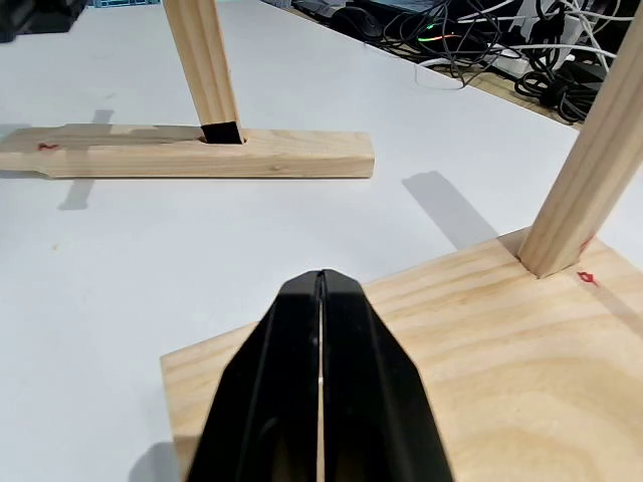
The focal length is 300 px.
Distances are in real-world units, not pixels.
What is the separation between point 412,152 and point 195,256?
8.36 inches

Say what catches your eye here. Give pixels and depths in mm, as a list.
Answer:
- short crossbar (200, 60): 181 mm

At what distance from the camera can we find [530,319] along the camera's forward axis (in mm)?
146

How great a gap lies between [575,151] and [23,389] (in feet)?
0.83

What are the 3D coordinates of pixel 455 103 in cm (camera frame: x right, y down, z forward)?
(16.1, -18.5, 36.8)

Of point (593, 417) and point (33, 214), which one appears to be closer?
point (593, 417)

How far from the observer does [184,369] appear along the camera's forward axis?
0.435 feet

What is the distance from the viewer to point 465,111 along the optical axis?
355mm

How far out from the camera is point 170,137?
0.22m

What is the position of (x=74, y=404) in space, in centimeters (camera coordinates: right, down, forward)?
(-10.0, 6.0, 12.3)

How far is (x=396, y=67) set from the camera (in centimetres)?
42.8

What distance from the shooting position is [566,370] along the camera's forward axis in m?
0.13

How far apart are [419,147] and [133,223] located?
0.809ft

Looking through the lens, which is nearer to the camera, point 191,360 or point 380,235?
point 191,360

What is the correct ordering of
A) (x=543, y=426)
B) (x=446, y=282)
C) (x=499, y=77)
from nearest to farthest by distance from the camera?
(x=543, y=426), (x=446, y=282), (x=499, y=77)

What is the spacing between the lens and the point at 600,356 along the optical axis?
13.4 centimetres

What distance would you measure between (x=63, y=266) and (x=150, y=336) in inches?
2.73

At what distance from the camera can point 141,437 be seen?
0.12 metres
